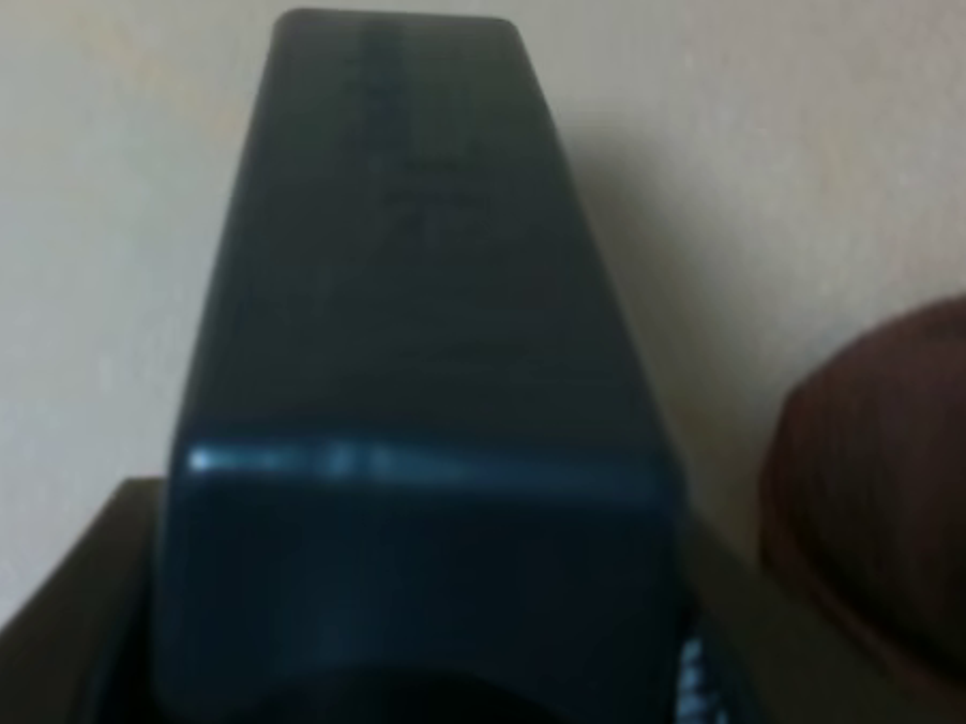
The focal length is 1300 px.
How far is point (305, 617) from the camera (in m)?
0.09
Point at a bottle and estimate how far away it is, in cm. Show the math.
Location: (403, 363)
Opposite edges: (192, 372), (646, 383)
Apparent span = √((646 − 192)² + (383 − 372)²) = 454 px
Actual span ≈ 3.3 cm
Distance = focal length × actual span ÷ apparent span = 1300 × 3.3 ÷ 454 = 9.4 cm
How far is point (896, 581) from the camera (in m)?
0.20
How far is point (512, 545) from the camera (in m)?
0.09
